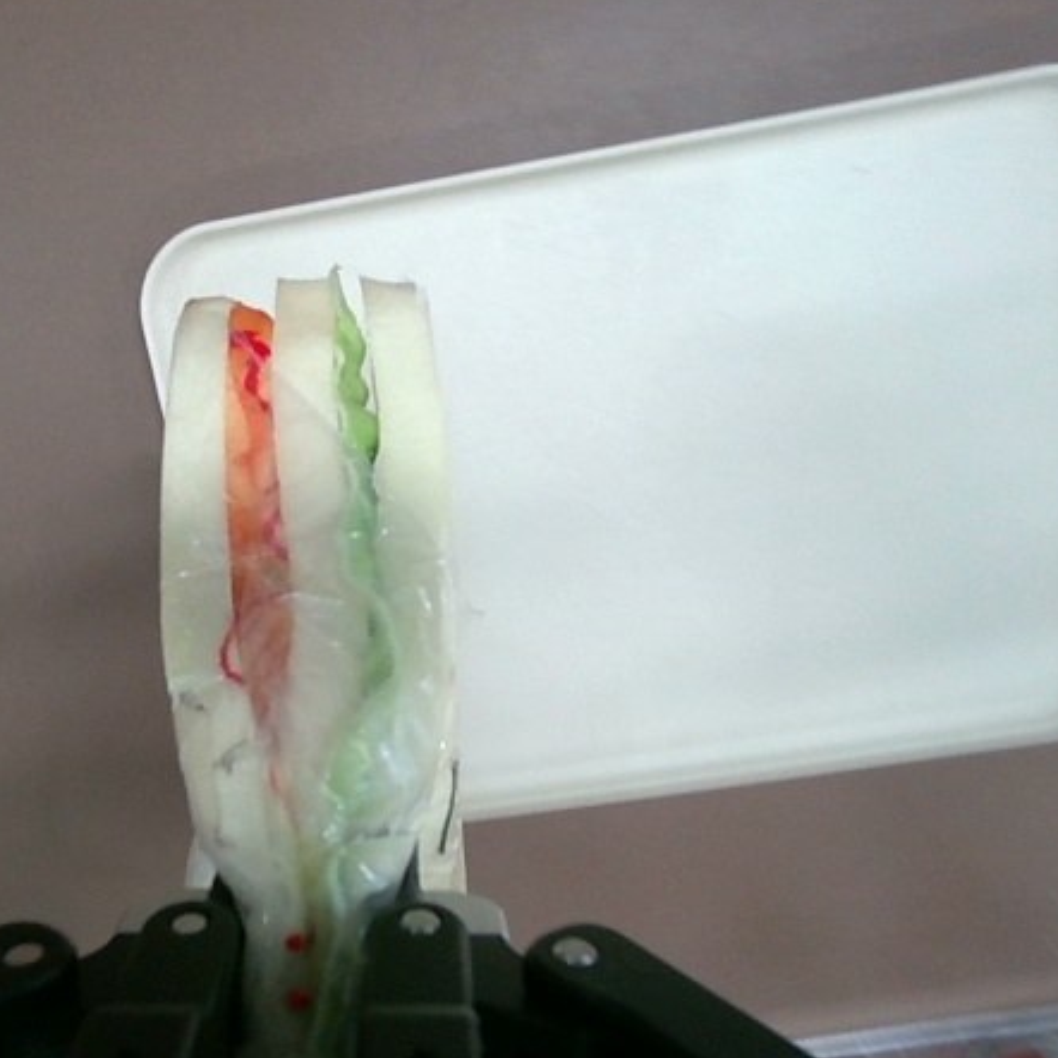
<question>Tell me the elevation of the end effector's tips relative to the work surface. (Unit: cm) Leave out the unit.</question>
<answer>24.5</answer>
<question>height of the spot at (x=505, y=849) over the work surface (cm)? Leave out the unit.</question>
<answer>0.0</answer>
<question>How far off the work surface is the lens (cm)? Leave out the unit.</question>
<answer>39.0</answer>
